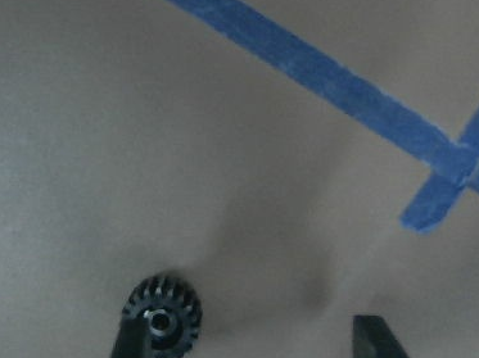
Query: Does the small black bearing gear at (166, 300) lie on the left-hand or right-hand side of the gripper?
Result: left
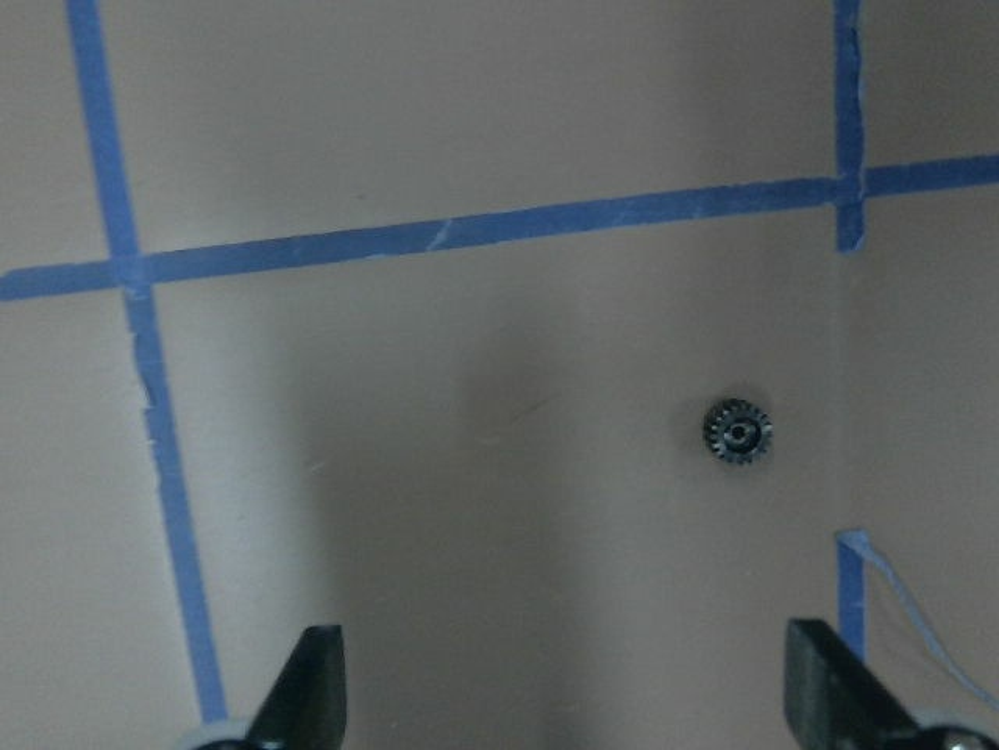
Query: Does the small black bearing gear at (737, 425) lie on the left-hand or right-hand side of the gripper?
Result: right
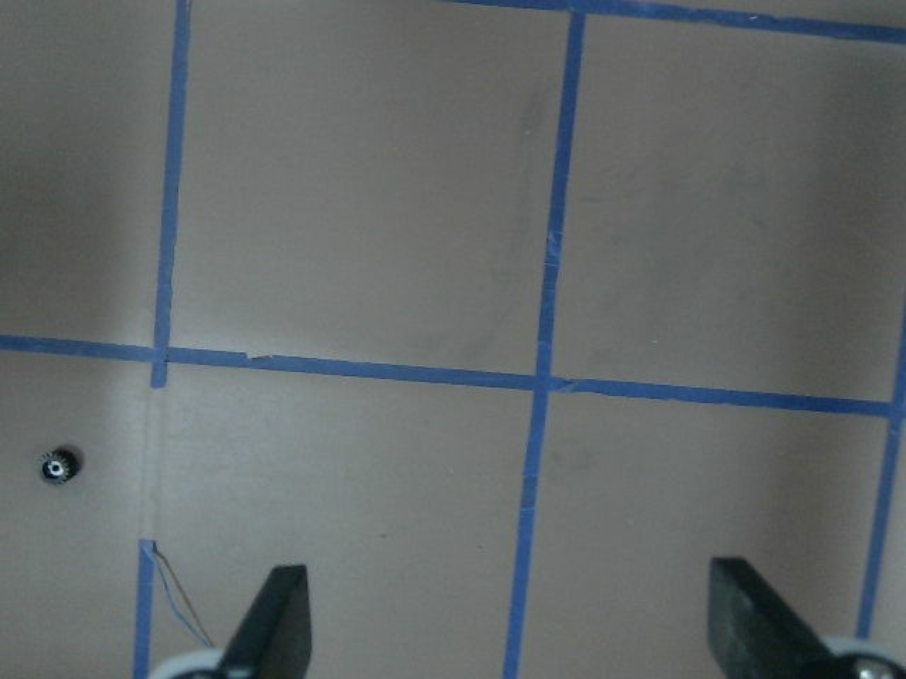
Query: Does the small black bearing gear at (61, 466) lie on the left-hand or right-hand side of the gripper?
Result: left
